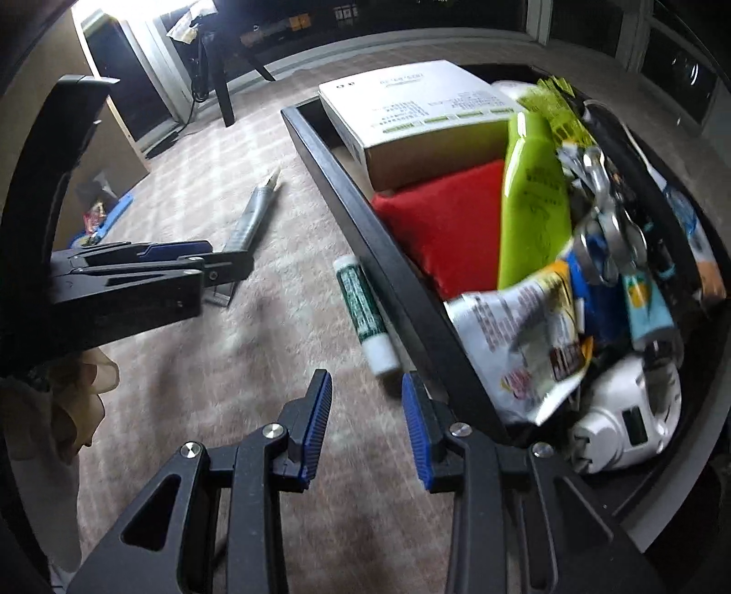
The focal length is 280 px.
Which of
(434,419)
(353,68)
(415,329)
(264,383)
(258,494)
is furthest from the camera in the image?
(353,68)

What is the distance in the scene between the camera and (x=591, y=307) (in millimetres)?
86

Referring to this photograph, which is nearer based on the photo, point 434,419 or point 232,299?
point 434,419

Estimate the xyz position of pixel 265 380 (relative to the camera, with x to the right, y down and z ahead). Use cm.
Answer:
(-5.8, 4.4, 15.1)

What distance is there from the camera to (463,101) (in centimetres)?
13.7

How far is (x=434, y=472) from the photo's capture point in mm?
66

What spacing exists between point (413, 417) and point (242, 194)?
225 millimetres

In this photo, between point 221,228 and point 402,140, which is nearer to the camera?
point 402,140

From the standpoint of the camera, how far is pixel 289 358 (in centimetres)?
15.4

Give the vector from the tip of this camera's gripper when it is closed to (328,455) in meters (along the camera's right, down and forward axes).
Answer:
(-0.021, 0.042, 0.001)

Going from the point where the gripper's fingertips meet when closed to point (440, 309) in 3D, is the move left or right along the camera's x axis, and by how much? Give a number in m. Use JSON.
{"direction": "right", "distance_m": 0.028}

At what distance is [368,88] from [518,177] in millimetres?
127

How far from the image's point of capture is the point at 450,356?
0.326ft

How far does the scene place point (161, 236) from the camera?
0.220 m

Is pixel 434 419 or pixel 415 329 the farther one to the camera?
pixel 415 329

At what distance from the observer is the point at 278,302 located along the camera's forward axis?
0.170 meters

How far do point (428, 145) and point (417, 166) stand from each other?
0.014m

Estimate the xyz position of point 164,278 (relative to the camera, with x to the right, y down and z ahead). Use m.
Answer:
(-0.075, -0.010, 0.084)

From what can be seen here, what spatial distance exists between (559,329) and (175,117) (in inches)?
22.90

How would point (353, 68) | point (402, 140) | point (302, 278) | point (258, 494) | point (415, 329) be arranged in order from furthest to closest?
point (353, 68)
point (302, 278)
point (402, 140)
point (415, 329)
point (258, 494)

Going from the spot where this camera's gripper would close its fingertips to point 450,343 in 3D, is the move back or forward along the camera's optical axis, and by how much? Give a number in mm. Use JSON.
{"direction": "back", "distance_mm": 28}

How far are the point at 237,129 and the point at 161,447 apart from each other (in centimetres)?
35.2

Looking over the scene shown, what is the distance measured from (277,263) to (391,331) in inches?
3.55

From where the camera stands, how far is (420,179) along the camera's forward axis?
0.147 m

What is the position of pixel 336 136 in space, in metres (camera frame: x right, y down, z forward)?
(-0.026, -0.147, 0.215)

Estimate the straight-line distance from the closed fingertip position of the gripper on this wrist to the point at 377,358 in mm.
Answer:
12

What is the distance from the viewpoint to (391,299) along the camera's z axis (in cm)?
12.2
